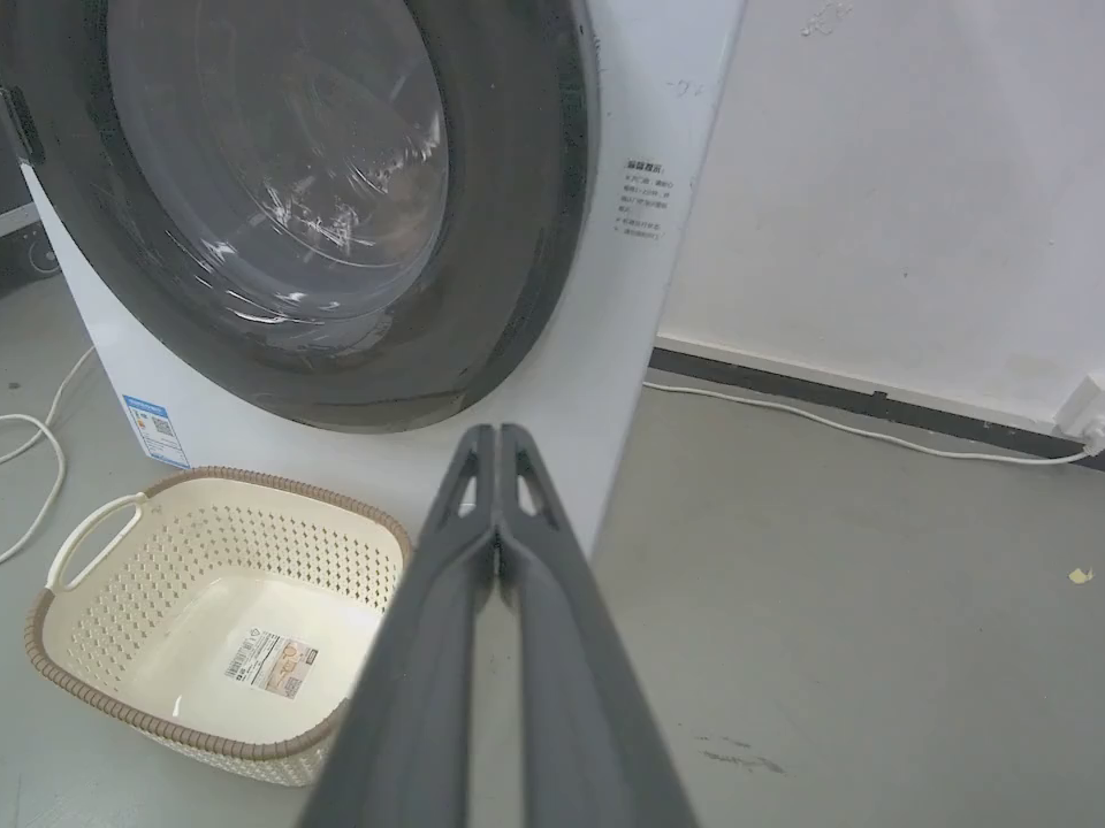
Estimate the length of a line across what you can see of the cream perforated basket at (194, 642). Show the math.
True size ≈ 25.5 cm
Edges: (155, 739), (265, 474)
Size in the image = √((265 − 155)² + (739 − 474)²) = 287 px
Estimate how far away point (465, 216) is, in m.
0.35
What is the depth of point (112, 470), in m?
0.78
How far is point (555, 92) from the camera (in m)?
0.29
